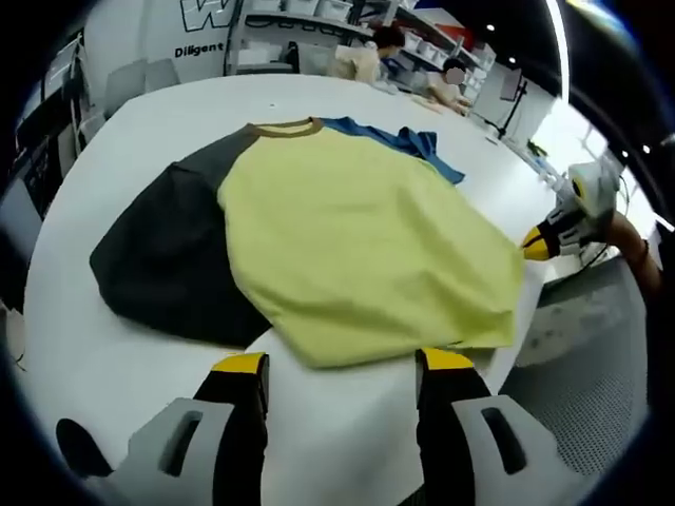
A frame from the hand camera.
Need depth of pixel column 484, row 161 from the camera. -> 56 centimeters
Pick the nearer of pixel column 375, row 239 and pixel column 358, row 356. -> pixel column 358, row 356
Distance from pixel column 484, row 161 to pixel column 375, row 239? -> 61 centimeters
Give me the depth of pixel column 465, row 220. -> 27 centimeters
Where along the depth axis is pixel column 379, row 434, counting from the camera? -> 10 centimeters
